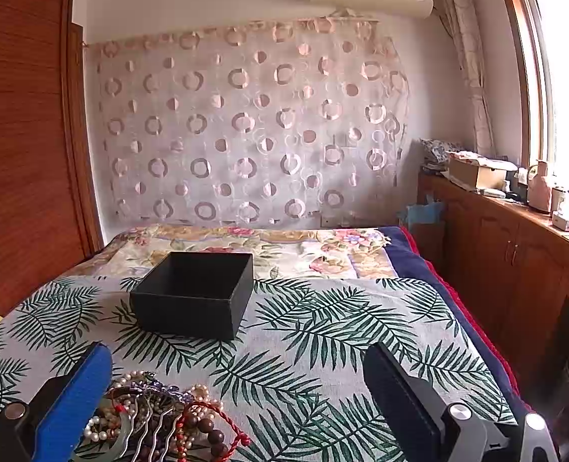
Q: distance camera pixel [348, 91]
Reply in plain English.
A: The camera is 2.0 m from pixel [348, 91].
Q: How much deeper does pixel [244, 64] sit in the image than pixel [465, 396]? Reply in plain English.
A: 1.7 m behind.
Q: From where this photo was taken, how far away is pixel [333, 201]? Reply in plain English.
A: I'd say 2.2 m.
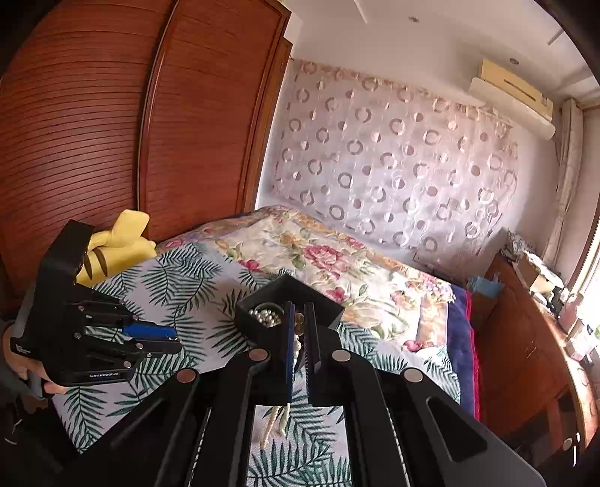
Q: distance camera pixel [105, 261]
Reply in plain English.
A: The camera is 0.5 m from pixel [105, 261].
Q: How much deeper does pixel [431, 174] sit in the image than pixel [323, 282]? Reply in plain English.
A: 0.6 m behind.
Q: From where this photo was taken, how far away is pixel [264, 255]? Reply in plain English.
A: I'd say 1.1 m.
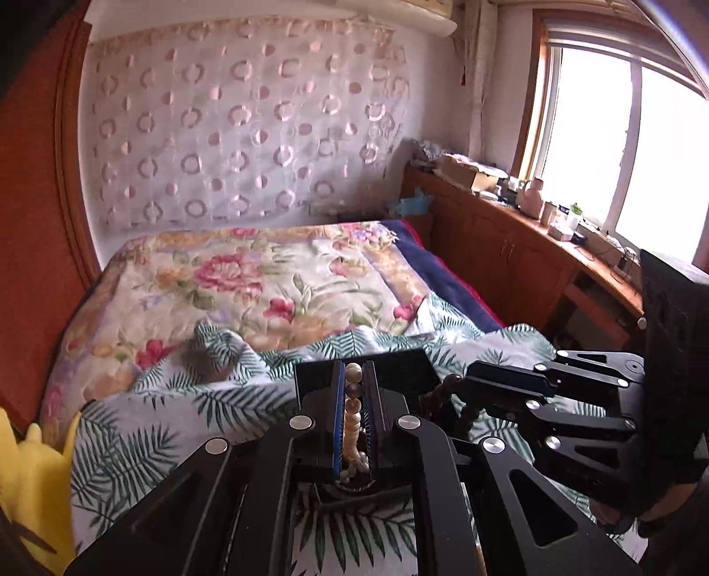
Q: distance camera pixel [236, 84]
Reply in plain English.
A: The camera is 1.2 m from pixel [236, 84].
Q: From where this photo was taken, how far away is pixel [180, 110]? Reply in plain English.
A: I'd say 1.1 m.
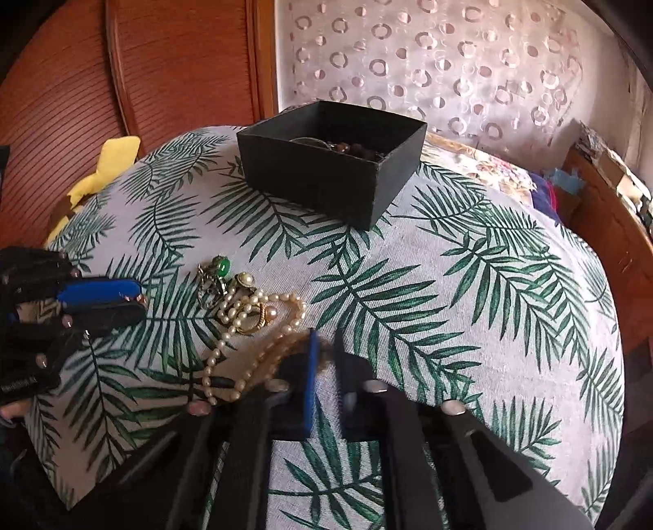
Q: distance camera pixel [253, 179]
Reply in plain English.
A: The camera is 0.2 m from pixel [253, 179].
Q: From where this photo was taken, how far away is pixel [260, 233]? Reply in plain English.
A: I'd say 0.2 m.
